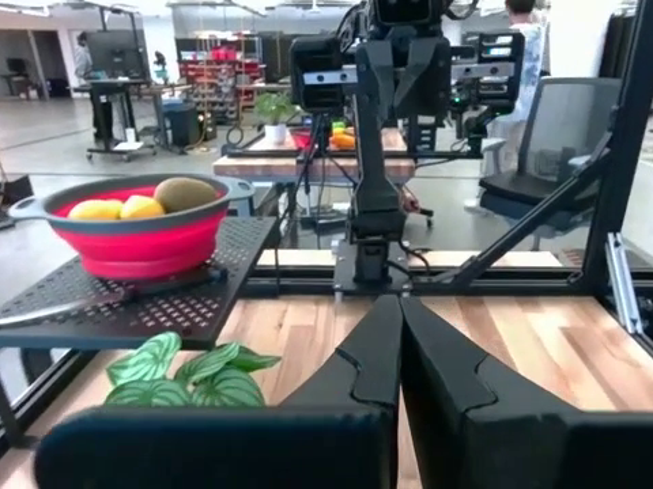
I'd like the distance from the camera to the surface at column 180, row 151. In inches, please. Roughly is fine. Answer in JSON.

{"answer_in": 202}

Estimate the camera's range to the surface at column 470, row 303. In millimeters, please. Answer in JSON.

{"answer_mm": 685}

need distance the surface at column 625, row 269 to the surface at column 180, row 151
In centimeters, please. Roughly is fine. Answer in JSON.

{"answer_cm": 509}

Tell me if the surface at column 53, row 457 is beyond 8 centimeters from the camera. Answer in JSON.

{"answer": false}

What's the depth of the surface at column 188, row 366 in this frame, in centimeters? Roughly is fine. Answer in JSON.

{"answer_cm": 37}

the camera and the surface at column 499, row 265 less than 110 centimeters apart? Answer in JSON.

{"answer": true}

